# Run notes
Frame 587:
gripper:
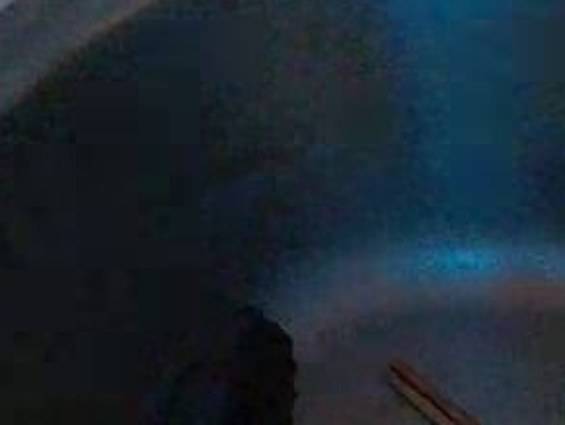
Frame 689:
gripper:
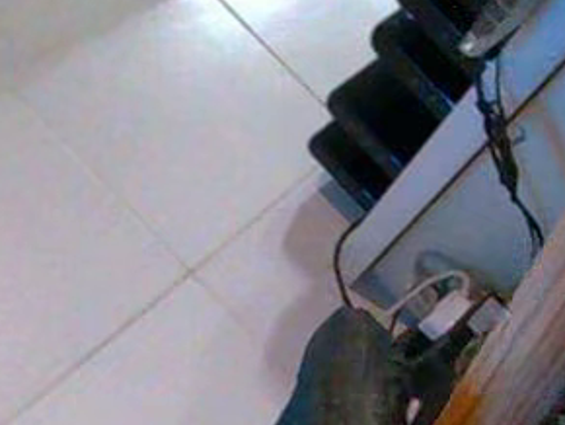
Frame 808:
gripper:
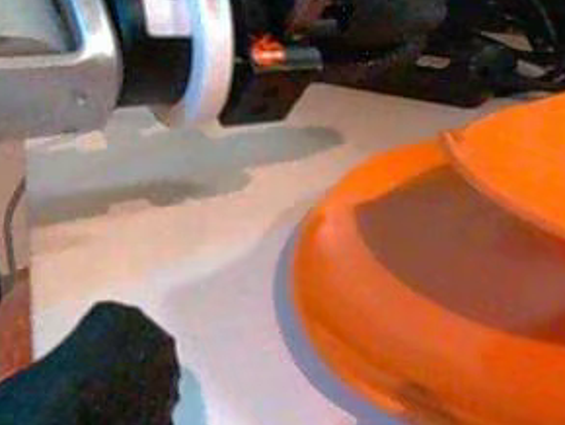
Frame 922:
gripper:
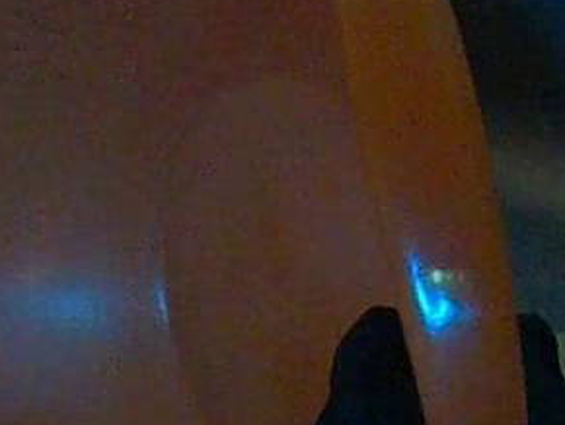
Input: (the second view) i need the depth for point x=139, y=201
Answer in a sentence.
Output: Point x=139, y=201 lies at roughly 860 mm from the camera.
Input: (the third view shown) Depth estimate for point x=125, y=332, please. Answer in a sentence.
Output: In camera coordinates, point x=125, y=332 has a depth of 94 mm.
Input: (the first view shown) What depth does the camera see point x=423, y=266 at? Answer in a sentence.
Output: The distance from the camera to point x=423, y=266 is 357 mm.
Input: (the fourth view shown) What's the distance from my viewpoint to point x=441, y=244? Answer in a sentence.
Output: From where the picture was taken, point x=441, y=244 is about 63 mm away.
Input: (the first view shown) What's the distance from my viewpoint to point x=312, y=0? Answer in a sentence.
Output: By my estimate, point x=312, y=0 is 313 mm from the camera.
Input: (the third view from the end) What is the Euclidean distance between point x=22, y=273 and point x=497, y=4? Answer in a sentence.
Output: Measured in 3D, the distance from point x=22, y=273 to point x=497, y=4 is 552 mm.
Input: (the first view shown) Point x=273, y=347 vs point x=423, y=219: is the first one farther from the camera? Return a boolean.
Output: False
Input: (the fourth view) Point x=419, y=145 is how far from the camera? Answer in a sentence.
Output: Measured from the camera, point x=419, y=145 is 66 mm away.
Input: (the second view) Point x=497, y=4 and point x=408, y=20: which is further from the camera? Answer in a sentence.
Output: Depth comparison of point x=497, y=4 and point x=408, y=20: the farther is point x=408, y=20.
